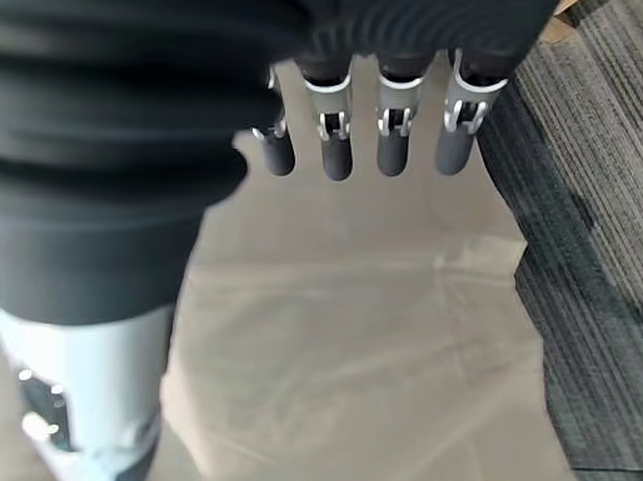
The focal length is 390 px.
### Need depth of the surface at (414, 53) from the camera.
approx. 83 millimeters

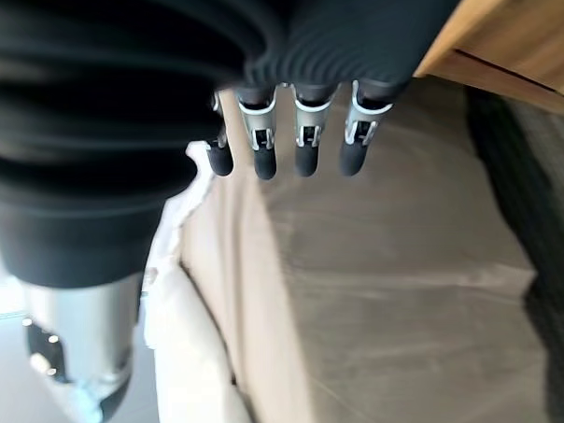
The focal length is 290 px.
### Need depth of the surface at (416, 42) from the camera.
approx. 75 millimeters

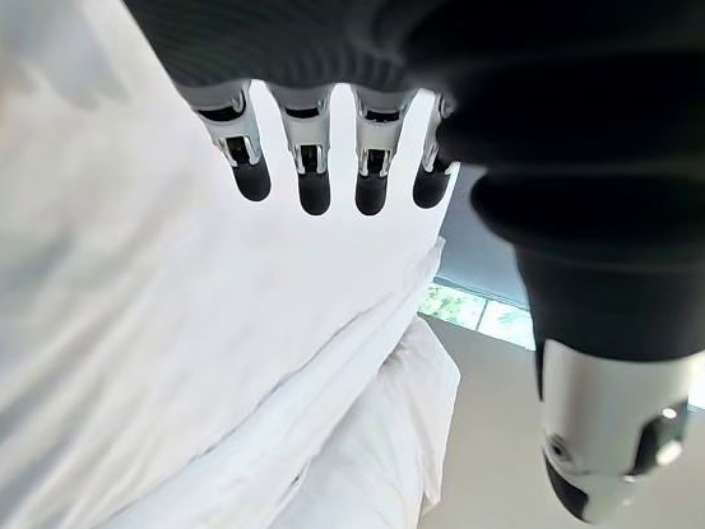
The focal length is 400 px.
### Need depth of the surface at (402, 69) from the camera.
approx. 73 millimeters

